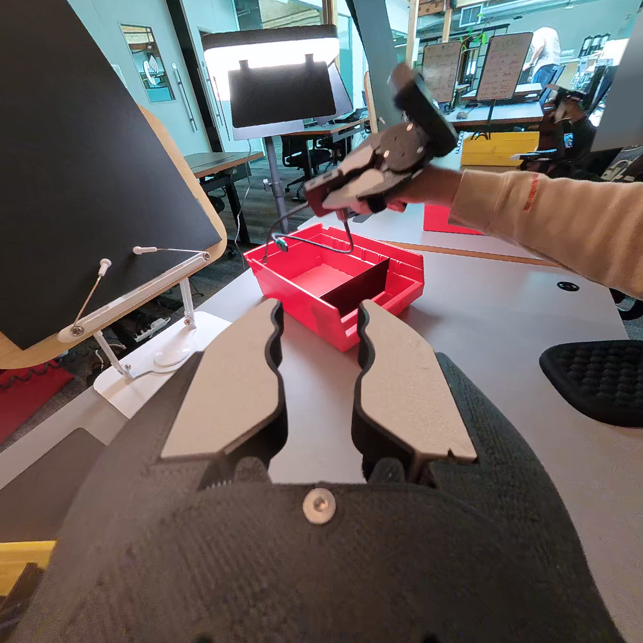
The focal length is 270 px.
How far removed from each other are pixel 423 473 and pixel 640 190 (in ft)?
1.383

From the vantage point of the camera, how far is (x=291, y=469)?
32.3cm

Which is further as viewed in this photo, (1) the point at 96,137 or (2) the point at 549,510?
(1) the point at 96,137

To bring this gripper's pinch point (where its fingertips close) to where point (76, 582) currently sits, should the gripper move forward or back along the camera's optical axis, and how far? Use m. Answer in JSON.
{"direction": "back", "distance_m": 0.101}

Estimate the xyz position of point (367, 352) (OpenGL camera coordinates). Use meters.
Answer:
(0.016, -0.011, -0.097)

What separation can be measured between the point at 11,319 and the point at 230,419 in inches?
14.14

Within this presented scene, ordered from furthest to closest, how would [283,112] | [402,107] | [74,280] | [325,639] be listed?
[283,112] → [74,280] → [402,107] → [325,639]

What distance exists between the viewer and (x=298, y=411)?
381 mm

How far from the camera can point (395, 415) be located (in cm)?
7.2

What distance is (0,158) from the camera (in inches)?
10.93

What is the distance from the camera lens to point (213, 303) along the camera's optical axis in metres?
0.612

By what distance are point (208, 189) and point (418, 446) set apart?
2.107 metres

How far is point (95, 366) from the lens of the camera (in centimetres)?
151.6

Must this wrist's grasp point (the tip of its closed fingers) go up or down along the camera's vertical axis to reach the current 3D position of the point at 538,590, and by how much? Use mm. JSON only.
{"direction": "down", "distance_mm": 50}

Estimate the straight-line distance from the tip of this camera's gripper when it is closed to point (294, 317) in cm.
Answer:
39.7

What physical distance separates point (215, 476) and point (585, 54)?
6.408m

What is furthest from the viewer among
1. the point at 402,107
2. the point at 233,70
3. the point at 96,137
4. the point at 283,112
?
the point at 283,112

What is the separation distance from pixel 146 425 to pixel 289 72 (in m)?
0.549

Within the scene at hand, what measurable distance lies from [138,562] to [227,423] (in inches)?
1.15

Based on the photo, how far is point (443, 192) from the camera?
37.1cm

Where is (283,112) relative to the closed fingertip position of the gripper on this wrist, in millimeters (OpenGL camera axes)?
(-63, 338, -303)

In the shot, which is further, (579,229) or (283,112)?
(283,112)

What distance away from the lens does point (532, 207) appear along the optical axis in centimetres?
33.4

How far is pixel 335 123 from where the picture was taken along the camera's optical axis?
3.188m

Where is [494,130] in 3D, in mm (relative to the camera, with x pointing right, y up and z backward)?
(1457, 1609, -2272)

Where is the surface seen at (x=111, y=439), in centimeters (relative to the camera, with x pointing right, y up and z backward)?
(-29.3, -16.5, -37.7)
